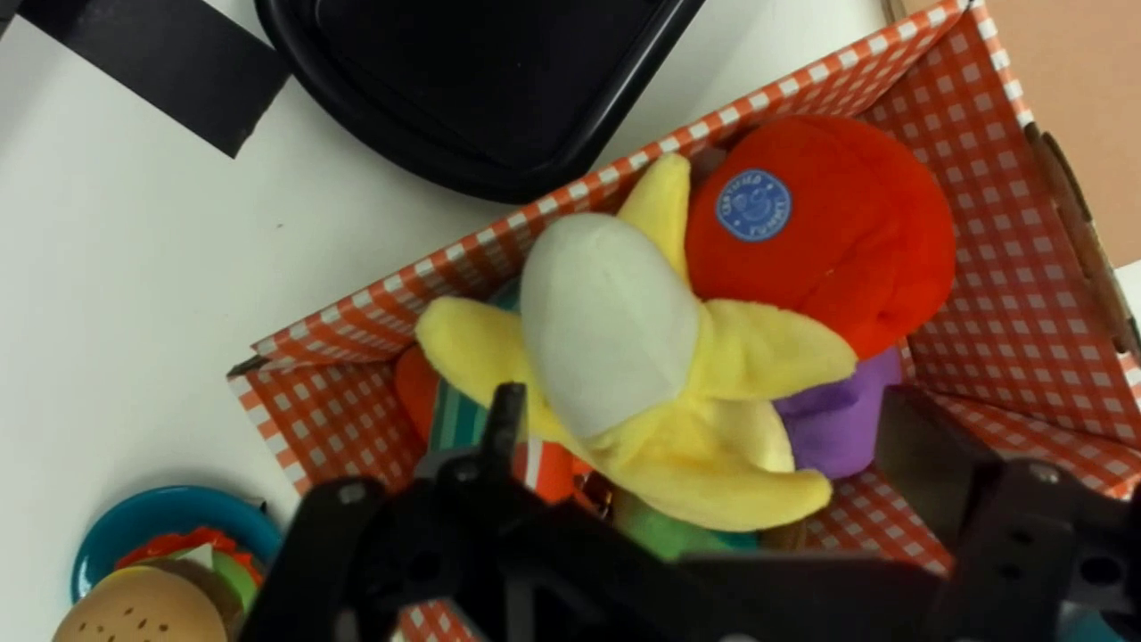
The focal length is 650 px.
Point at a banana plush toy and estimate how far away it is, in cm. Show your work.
Pixel: (655, 368)
Edge pixels: (538, 239), (787, 522)
Size in the image = √((787 − 538)² + (522 − 239)²) = 377 px
Physical size ≈ 9.6 cm
Distance from the camera = focal length × physical size ÷ size in the image = 650 × 9.6 ÷ 377 = 16.6 cm
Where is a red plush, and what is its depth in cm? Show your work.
Pixel: (817, 233)
Edge pixels: (705, 181), (952, 275)
Size in the image = √((952 − 705)² + (275 − 181)²) = 264 px
Physical size ≈ 7.5 cm
Distance from the camera = focal length × physical size ÷ size in the image = 650 × 7.5 ÷ 264 = 18.5 cm
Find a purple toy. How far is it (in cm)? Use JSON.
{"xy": [830, 413], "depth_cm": 24.2}
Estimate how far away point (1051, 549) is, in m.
0.089
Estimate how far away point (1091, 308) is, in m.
0.216
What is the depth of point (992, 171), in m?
0.226
